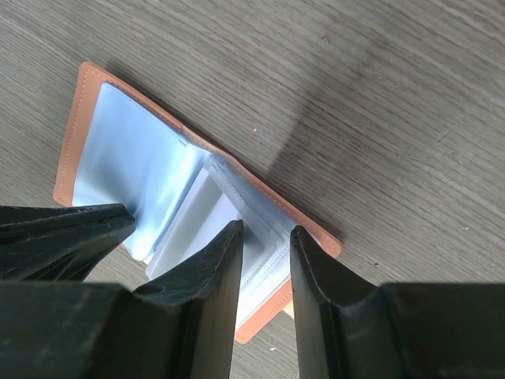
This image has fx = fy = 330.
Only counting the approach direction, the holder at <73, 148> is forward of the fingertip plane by 0.06 meters.
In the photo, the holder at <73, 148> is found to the left of the gripper.
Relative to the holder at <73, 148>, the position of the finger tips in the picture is lower.
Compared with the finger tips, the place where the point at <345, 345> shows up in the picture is lower.
